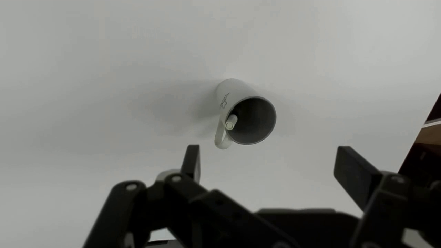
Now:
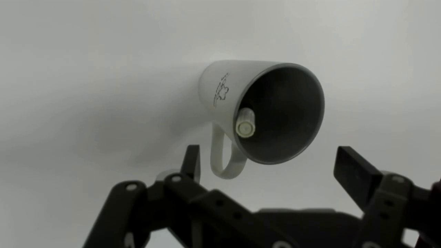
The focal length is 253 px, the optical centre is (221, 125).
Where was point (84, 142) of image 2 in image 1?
[146, 116]
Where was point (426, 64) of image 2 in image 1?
[384, 92]
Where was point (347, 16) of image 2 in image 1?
[321, 56]
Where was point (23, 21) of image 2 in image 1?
[126, 50]
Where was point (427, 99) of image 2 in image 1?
[384, 117]
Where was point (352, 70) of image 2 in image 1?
[323, 91]
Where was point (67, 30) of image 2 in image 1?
[147, 56]
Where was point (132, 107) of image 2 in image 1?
[175, 100]
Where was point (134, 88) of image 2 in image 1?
[177, 89]
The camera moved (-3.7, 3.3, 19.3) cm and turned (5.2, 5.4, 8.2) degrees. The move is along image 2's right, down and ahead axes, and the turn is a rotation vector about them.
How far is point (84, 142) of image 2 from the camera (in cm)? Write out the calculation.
In image 1: (146, 116)
Lens distortion: small
Without the rotation = (146, 116) rotated by (-5.2, -5.4, -8.2) degrees = (120, 152)
Disparity in x = 120 - 84 = 36 px
Pixels from centre = 120 - 221 = -101 px
Depth = (focal length * move right - pixels from centre * move ahead) / disparity = (253 * (-3.7) - (-101) * 19.3) / 36 = (-936.1 - (-1949.3)) / 36 = 1013.2 / 36 = 28.1 cm
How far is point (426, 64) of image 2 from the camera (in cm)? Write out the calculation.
In image 1: (384, 92)
Lens distortion: small
Without the rotation = (384, 92) rotated by (-5.2, -5.4, -8.2) degrees = (346, 96)
Disparity in x = 346 - 426 = -80 px
Pixels from centre = 346 - 221 = 125 px
Depth = (focal length * move right - pixels from centre * move ahead) / disparity = (253 * (-3.7) - 125 * 19.3) / (-80) = (-936.1 - 2412.5) / (-80) = -3348.6 / (-80) = 41.9 cm
